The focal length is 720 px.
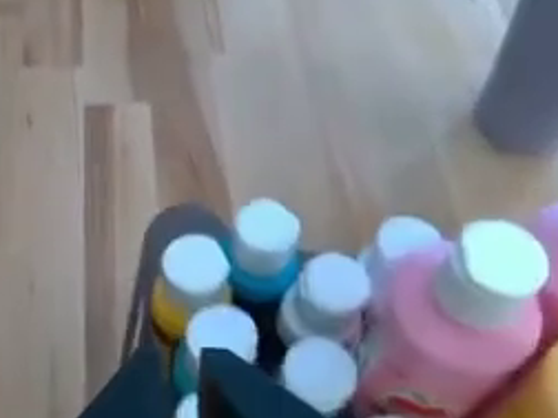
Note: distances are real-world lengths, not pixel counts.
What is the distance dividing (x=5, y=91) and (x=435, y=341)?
1.124ft

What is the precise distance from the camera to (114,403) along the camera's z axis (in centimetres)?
8.0

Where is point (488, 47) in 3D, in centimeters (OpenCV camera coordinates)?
(14.2, -11.3, 55.4)

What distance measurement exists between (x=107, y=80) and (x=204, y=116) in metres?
0.073

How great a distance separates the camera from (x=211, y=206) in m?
0.432

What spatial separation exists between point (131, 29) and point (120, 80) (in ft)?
0.175

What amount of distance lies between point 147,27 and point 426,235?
0.296 metres

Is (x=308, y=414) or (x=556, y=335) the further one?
(x=556, y=335)

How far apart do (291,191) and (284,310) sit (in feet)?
0.502

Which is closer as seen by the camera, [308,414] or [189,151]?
[308,414]

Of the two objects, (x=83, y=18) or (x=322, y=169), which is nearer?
(x=322, y=169)

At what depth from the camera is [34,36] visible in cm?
49.9

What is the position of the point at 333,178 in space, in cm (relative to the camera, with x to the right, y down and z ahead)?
(3.1, -1.9, 45.9)

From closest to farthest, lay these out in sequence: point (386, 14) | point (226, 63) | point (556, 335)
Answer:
point (556, 335) < point (226, 63) < point (386, 14)

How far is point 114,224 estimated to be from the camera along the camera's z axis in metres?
0.412

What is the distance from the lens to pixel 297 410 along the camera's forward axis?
0.270 feet

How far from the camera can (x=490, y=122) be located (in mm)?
492

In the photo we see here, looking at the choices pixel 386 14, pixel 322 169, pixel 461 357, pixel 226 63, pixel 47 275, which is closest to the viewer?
pixel 461 357

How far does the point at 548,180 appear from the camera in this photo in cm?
48.3

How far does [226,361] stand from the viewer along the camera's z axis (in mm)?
98

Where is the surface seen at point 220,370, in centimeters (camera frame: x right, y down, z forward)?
(-0.8, 2.1, 9.4)

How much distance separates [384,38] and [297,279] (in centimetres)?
29.7

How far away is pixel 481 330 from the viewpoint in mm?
241
